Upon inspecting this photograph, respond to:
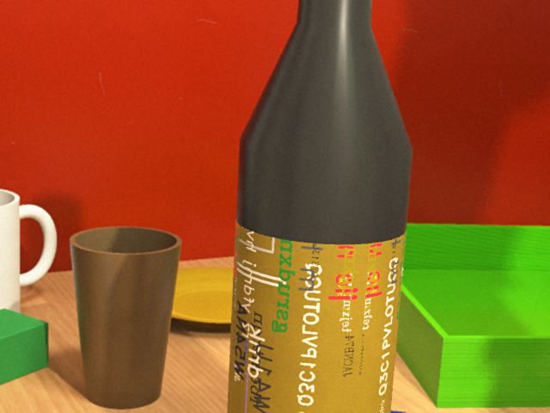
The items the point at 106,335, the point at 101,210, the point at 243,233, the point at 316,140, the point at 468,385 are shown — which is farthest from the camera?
the point at 101,210

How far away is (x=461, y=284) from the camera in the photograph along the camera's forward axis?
84.4 cm

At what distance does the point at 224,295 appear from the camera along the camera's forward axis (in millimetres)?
771

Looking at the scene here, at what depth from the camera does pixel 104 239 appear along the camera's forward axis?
584 millimetres

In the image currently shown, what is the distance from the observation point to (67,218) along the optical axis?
32.23 inches

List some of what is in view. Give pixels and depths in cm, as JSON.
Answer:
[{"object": "cup", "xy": [124, 311], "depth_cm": 53.7}]

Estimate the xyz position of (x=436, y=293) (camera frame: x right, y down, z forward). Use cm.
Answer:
(14.2, 7.7, 81.1)

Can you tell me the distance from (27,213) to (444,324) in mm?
339

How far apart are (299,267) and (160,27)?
493mm

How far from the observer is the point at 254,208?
1.265ft

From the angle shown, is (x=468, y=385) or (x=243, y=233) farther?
(x=468, y=385)

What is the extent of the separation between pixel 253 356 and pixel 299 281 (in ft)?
0.14

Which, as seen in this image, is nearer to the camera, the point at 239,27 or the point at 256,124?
the point at 256,124

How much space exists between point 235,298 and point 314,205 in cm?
6.4

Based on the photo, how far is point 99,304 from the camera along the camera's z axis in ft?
1.76

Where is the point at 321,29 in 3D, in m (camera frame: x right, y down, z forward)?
(0.019, -0.073, 0.378)

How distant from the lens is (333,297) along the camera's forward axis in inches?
14.93

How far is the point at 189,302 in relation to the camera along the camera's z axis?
0.75 metres
